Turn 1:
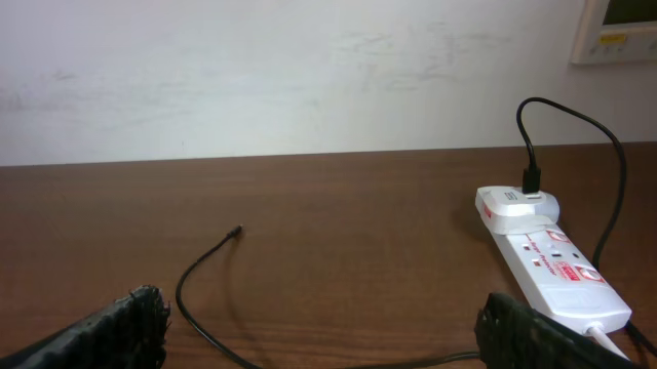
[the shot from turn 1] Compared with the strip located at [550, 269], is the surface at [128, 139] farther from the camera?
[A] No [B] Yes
B

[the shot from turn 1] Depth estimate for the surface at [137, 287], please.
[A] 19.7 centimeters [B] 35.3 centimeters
B

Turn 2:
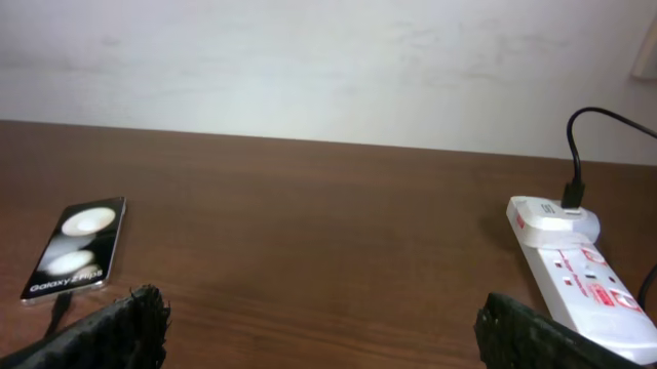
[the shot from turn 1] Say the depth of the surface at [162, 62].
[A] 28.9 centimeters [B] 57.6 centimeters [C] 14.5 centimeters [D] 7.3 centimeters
B

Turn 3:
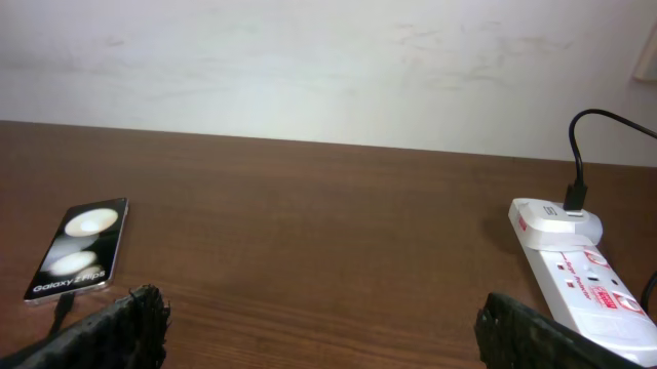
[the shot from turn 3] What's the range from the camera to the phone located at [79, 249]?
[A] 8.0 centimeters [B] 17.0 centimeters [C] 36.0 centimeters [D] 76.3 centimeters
C

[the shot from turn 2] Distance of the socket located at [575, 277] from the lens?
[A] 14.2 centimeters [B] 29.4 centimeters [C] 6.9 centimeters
B

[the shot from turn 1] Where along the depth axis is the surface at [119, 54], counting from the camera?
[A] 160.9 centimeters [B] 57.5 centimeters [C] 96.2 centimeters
B

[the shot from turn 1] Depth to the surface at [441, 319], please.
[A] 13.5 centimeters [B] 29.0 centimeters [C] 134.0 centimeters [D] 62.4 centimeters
B

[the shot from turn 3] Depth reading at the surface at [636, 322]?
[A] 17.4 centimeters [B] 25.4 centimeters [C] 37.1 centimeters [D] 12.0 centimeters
B

